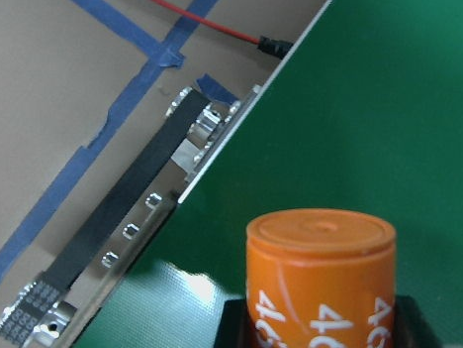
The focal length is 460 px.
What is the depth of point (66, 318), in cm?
17.6
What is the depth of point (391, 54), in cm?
18.5
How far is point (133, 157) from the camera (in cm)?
24.1
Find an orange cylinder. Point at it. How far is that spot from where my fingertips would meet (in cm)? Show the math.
Where the fingertips would meet: pixel (317, 324), depth ~ 16.0 cm
Orange cylinder: pixel (320, 264), depth ~ 12.9 cm
Forward = object depth - fingertip depth = 12.9 - 16.0 = -3.1 cm
Right of the fingertips ~ -0.2 cm
Down from the fingertips ~ -2.8 cm
Distance = sqrt(forward**2 + right**2 + down**2) = sqrt((-3.1)**2 + (-0.2)**2 + (-2.8)**2) = 4.2 cm
